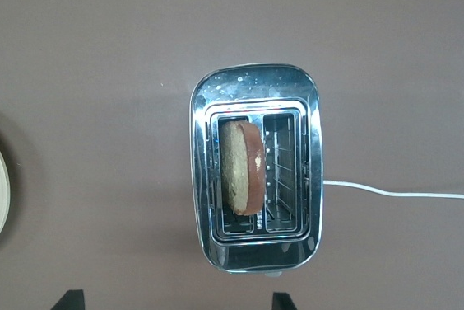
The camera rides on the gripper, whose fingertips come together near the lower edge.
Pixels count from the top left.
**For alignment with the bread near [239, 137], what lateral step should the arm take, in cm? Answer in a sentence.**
Seen from the wrist camera, the bread near [239, 137] is offset from the fingertips by 5.2 cm right.

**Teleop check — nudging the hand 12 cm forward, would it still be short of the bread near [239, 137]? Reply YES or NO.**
YES.

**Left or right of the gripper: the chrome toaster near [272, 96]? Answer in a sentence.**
With the gripper as reference, the chrome toaster near [272, 96] sits to the right.

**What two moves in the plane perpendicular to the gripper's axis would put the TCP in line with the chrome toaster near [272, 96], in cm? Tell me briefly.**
Move the gripper 9.2 cm right and 13.5 cm up.

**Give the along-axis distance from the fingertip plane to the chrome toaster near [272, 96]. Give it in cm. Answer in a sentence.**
Depth-wise, along the approach, the chrome toaster near [272, 96] lies in front of the fingers by 21.3 cm.

